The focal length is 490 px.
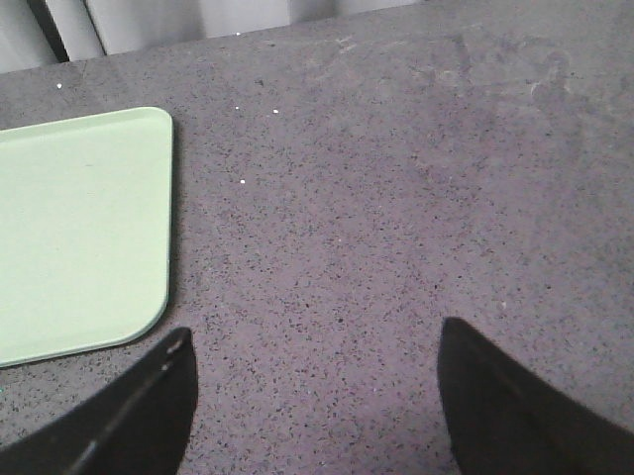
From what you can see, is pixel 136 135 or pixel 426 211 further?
pixel 136 135

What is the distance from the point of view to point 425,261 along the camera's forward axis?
1.208ft

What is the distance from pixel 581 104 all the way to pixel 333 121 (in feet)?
0.765

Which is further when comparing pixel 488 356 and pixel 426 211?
pixel 426 211

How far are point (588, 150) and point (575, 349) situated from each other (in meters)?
0.194

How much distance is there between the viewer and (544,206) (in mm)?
391

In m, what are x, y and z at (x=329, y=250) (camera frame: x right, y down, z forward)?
(0.012, 0.020, 0.382)

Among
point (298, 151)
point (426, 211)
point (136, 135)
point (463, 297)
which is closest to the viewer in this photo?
point (463, 297)

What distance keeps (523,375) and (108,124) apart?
0.501m

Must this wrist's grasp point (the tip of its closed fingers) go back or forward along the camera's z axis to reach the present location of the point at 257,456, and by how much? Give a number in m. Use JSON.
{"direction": "forward", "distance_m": 0.176}

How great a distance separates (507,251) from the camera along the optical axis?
1.205 ft

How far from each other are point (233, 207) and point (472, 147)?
219 millimetres

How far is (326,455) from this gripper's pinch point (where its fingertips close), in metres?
0.202

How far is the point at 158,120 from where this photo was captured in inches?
19.55

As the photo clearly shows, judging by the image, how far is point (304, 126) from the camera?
18.94 inches

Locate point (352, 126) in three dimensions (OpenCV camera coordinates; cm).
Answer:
(3.7, -9.7, 47.5)

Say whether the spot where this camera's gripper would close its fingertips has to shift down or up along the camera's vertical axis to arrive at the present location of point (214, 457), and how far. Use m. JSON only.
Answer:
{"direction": "down", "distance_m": 0.107}

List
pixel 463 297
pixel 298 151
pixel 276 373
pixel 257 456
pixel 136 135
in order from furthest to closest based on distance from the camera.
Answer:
pixel 136 135
pixel 298 151
pixel 463 297
pixel 276 373
pixel 257 456

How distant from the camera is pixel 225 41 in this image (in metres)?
0.594

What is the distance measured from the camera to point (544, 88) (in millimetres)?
483

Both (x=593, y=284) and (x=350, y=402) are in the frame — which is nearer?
(x=350, y=402)

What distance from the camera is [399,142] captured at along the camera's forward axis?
454 millimetres

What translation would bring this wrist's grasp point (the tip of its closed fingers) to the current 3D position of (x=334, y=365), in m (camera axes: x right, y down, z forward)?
(0.010, 0.061, 0.207)

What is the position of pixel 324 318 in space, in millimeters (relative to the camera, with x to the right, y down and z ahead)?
(7, 65, 346)

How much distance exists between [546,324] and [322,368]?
152 millimetres

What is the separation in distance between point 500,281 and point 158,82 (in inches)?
16.50

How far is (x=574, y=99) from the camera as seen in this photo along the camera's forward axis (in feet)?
1.536
